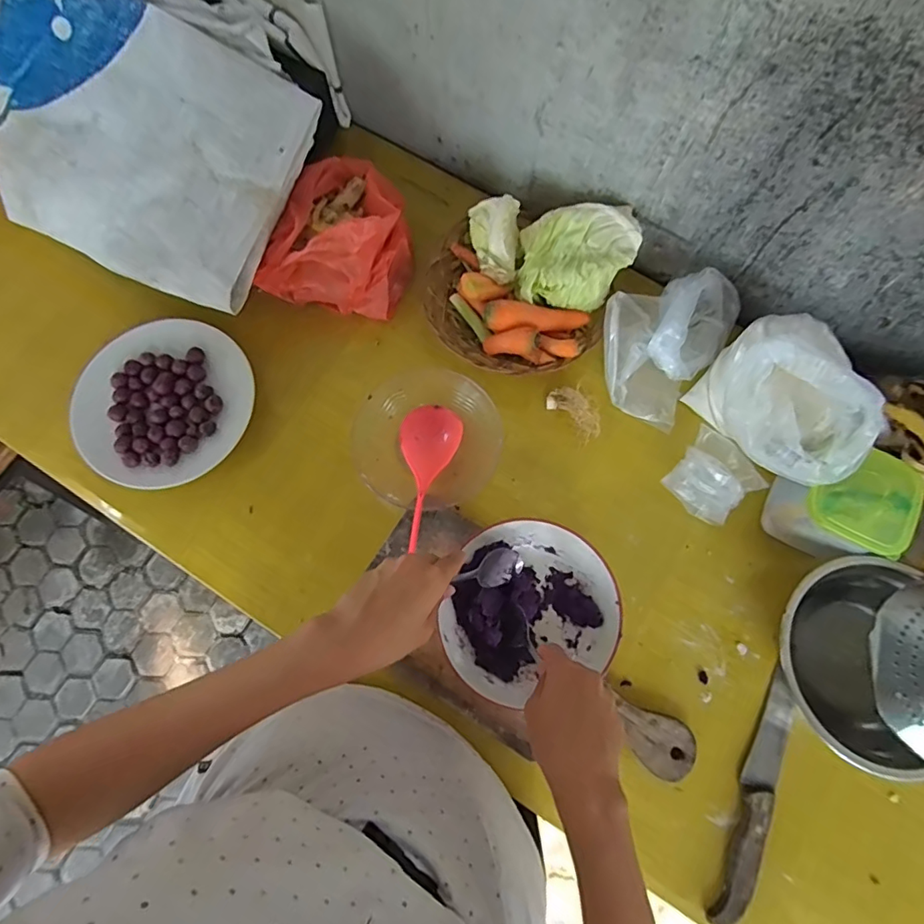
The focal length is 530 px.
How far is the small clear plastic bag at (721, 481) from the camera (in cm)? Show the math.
Edges: (702, 424), (765, 489)
Real size ≈ 9.9 cm
Size in pixels = √((765 − 702)² + (489 − 424)²) = 91 px
Distance = focal length × real size / size in pixels = 530 × 9.9 / 91 = 57.7 cm
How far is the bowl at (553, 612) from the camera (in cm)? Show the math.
Edges: (522, 518), (522, 710)
Real size ≈ 19.0 cm
Size in pixels = 710 − 518 = 192 px
Distance = focal length × real size / size in pixels = 530 × 19.0 / 192 = 52.4 cm
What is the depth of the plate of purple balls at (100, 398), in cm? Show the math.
Edges: (69, 404), (254, 404)
Real size ≈ 21.4 cm
Size in pixels = 254 − 69 = 185 px
Distance = focal length × real size / size in pixels = 530 × 21.4 / 185 = 61.3 cm
